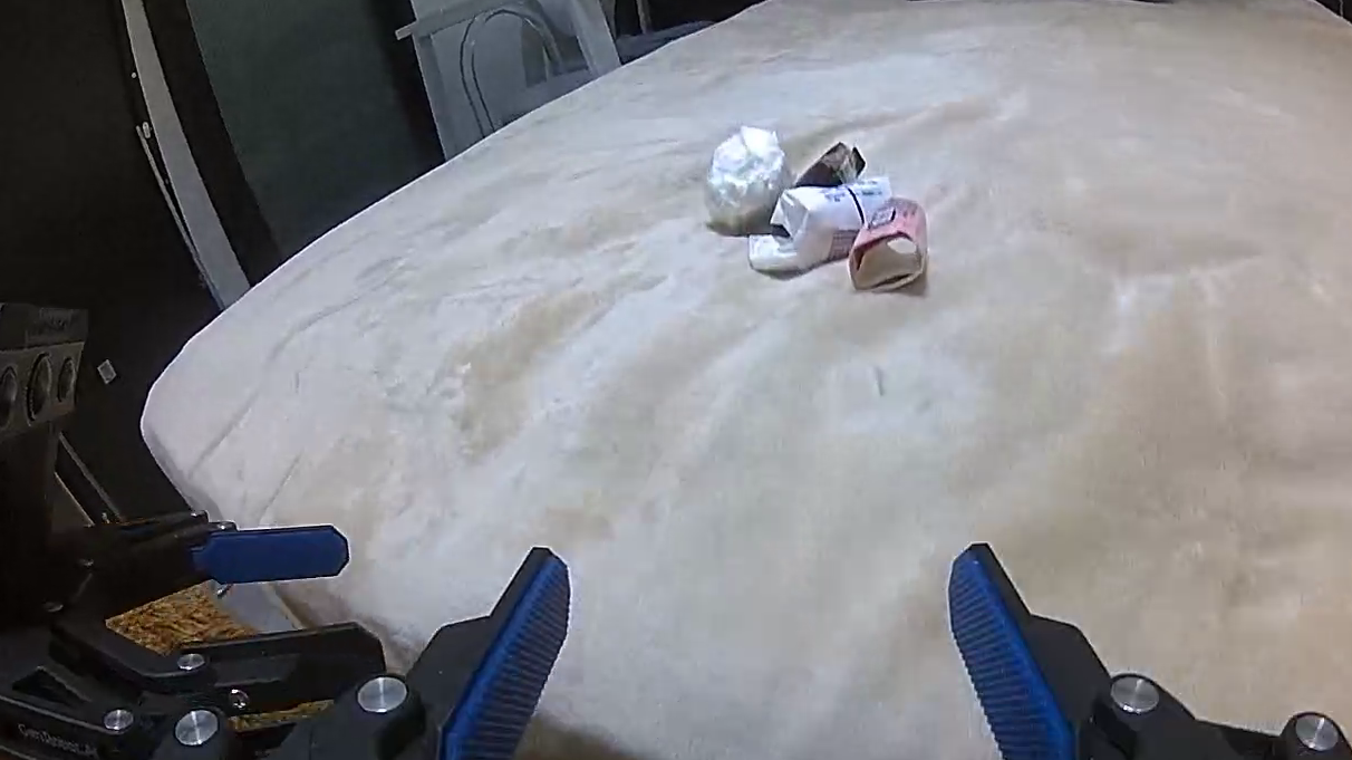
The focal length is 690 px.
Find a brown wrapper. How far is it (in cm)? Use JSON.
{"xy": [838, 163], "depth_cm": 37.2}
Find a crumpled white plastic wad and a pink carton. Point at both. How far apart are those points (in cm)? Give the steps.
Crumpled white plastic wad: pixel (747, 178), depth ≈ 38.8 cm
Pink carton: pixel (891, 250), depth ≈ 29.1 cm
Difference in the image plane ≈ 9.0 cm
Depth difference = 38.8 − 29.1 = 9.7 cm
Total distance = √(difference in the image plane² + depth difference²) = √(9.0² + 9.7²) = 13.2 cm
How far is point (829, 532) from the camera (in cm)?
22.6
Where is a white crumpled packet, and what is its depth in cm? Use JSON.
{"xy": [823, 218], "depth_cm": 33.1}
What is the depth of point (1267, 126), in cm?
40.8
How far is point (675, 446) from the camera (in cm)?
27.0
